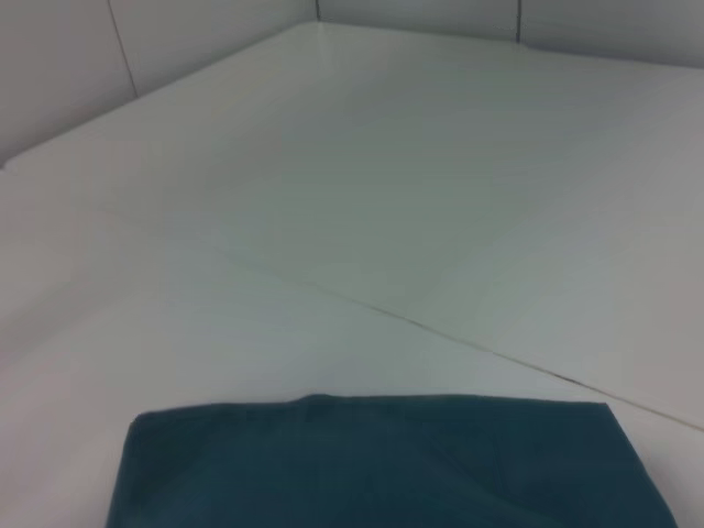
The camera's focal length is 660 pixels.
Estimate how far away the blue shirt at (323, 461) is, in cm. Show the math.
Physical span ≈ 29.0 cm
Edge pixels: (121, 461), (640, 461)
Span in the image = 640 - 121 = 519 px
Distance = focal length * physical span / span in the image = 660 * 29.0 / 519 = 36.9 cm
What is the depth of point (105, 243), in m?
0.636
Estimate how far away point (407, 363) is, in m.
0.453
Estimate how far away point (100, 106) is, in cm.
89.6
